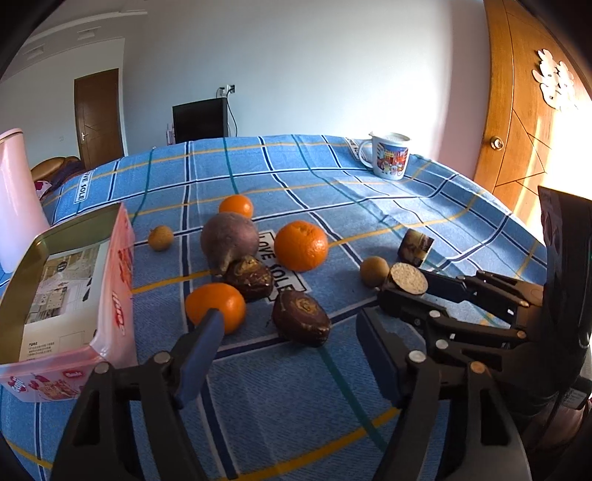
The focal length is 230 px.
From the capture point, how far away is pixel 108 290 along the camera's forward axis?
4.30 inches

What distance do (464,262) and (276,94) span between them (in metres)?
1.51

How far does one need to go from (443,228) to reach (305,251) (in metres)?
0.24

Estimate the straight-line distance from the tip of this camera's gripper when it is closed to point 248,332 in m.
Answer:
0.04

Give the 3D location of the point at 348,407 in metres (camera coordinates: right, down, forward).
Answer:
(0.033, 0.087, 0.104)

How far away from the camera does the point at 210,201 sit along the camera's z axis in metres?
0.30

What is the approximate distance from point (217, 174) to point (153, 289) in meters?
0.27

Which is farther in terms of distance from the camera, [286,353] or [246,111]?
[246,111]

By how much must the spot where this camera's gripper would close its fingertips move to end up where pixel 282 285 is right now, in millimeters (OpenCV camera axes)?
(-5, -9, 50)

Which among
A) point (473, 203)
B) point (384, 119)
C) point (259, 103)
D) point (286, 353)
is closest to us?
point (286, 353)

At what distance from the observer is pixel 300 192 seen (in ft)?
1.11

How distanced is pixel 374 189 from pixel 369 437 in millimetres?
377

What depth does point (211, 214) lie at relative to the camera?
0.27 meters

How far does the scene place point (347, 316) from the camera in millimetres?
158

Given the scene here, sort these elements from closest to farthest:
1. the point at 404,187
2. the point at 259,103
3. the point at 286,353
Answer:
1. the point at 286,353
2. the point at 404,187
3. the point at 259,103

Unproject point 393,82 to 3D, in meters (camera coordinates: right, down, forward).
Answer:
(0.540, -0.891, 0.835)

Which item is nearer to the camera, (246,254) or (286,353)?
(286,353)

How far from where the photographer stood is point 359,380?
0.385 ft

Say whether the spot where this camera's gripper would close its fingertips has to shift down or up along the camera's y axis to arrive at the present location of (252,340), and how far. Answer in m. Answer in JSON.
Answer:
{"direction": "down", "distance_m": 0.022}

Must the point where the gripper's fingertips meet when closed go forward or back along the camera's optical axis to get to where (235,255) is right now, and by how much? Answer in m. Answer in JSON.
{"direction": "forward", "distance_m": 0.042}

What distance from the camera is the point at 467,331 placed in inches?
3.47

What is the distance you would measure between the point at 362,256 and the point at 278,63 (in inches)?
60.48

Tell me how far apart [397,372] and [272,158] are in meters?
0.43

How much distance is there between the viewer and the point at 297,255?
180mm

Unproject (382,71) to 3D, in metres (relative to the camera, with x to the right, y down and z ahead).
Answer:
(0.492, -0.961, 0.831)

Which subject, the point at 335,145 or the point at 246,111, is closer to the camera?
the point at 335,145

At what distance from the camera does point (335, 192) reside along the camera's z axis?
0.34 meters
